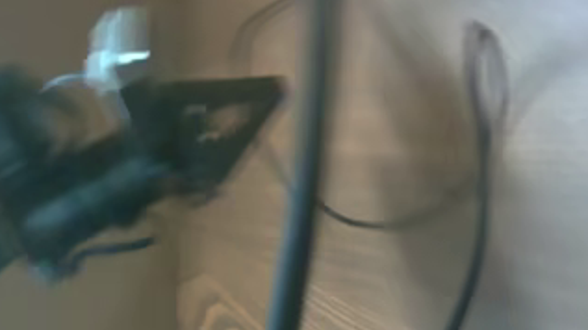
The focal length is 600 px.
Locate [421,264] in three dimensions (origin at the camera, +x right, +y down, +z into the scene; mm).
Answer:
(87, 69, 415)

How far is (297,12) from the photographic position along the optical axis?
566 mm

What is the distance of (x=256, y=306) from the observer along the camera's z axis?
2.158 ft

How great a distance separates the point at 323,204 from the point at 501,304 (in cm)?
20.5

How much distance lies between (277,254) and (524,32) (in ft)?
1.127

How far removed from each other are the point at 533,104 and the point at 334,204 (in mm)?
212

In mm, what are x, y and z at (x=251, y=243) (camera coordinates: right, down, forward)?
(-48, 88, 664)

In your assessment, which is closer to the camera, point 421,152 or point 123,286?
point 421,152

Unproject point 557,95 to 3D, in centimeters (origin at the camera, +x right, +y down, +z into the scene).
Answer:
(13.6, -3.5, 32.2)

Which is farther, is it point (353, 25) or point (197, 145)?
point (353, 25)

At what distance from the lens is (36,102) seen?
0.392 m

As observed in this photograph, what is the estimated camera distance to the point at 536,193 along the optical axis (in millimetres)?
333

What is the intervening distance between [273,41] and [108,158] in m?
0.279

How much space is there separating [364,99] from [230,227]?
0.304m

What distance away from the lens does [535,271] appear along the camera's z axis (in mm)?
333

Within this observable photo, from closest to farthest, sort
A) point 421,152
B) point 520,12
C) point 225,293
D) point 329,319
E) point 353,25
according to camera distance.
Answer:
point 520,12 < point 421,152 < point 353,25 < point 329,319 < point 225,293

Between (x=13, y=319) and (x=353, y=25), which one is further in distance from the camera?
(x=13, y=319)

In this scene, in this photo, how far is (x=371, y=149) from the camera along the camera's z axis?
0.465 m

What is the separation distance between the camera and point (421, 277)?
1.361 feet

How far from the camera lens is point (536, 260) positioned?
33.2cm

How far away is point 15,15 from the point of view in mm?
802

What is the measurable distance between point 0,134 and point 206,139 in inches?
5.09

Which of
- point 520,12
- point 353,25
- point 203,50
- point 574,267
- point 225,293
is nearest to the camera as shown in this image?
point 574,267
